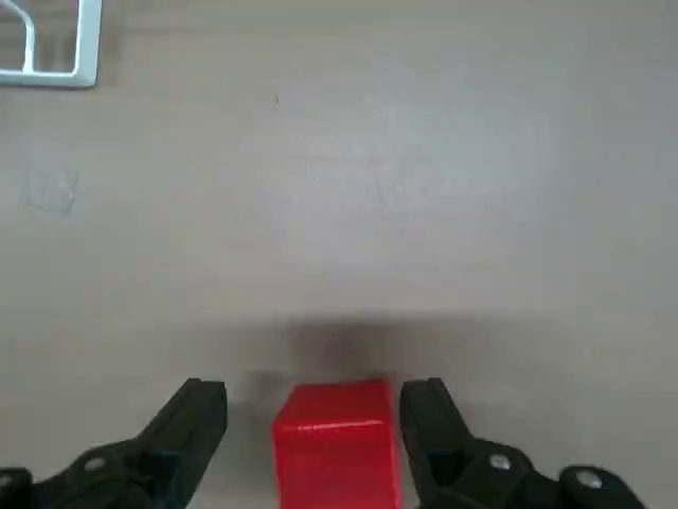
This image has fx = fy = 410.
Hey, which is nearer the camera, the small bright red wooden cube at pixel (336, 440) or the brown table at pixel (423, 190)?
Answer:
the small bright red wooden cube
